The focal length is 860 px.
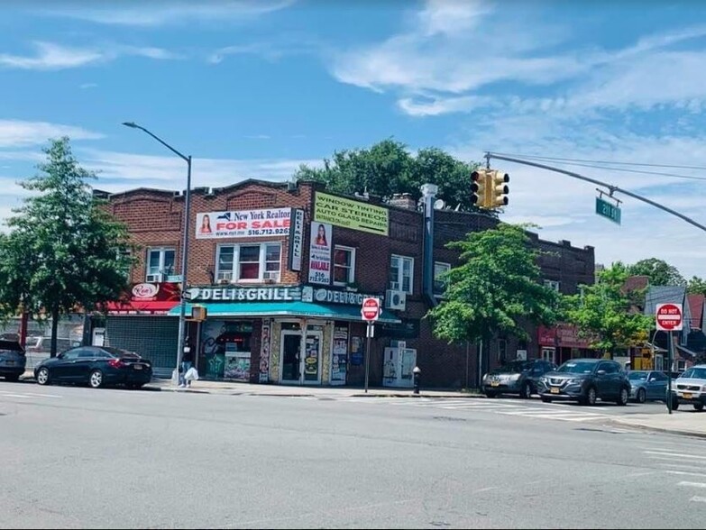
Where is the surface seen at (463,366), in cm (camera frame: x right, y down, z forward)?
(554, 507, 4297)

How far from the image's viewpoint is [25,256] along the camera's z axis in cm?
3425

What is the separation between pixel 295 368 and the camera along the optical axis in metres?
35.9

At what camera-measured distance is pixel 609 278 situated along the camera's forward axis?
47125mm

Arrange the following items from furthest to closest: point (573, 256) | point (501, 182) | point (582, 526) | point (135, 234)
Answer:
point (573, 256) > point (135, 234) > point (501, 182) > point (582, 526)

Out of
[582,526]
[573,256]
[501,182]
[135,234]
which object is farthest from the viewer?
[573,256]

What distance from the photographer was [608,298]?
1832 inches

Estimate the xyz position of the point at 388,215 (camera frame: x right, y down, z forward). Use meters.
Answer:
(1.60, -2.24, 39.12)

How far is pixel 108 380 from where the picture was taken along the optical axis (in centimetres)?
2897

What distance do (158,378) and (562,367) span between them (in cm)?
1723

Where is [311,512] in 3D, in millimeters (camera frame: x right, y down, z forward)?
(-408, 2438, 8469)

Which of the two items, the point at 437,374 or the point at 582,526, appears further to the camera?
the point at 437,374

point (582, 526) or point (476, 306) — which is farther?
point (476, 306)

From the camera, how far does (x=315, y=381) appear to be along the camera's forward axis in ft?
118

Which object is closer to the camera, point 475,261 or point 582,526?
point 582,526

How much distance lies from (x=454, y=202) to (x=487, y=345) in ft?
87.7

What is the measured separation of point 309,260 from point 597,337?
20.3 meters

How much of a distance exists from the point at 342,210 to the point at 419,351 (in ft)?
27.3

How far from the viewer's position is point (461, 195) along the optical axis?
6412 cm

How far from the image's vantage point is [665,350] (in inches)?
2458

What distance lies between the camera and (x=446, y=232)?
42.4 metres

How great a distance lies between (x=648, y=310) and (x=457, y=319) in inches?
1412

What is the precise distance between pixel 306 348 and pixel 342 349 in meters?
1.87
